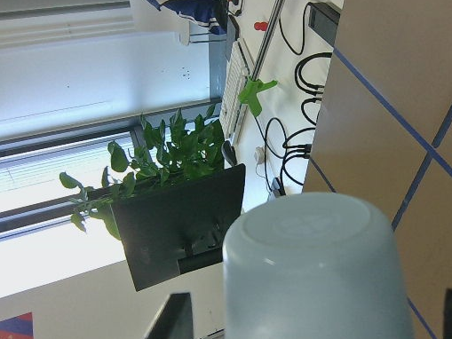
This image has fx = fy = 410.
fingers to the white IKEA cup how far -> Approximately 1.9 inches.
